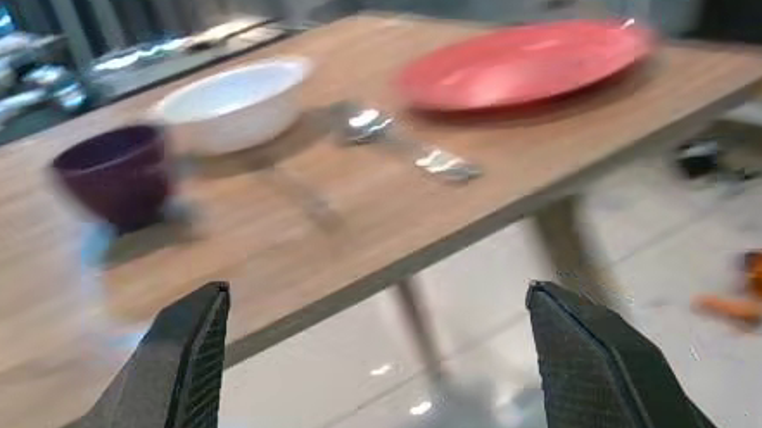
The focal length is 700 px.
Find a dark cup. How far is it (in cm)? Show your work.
Pixel: (116, 171)
Endpoints: (74, 198), (168, 163)
Size in pixels = √((168 - 74)² + (198 - 163)²) = 100 px
Real size ≈ 7.3 cm
Distance from the camera = focal length × real size / size in pixels = 700 × 7.3 / 100 = 51.1 cm
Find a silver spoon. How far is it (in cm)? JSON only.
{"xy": [361, 126], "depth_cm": 57.3}
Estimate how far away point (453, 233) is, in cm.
39.9
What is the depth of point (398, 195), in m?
0.45
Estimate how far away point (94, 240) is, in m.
0.53
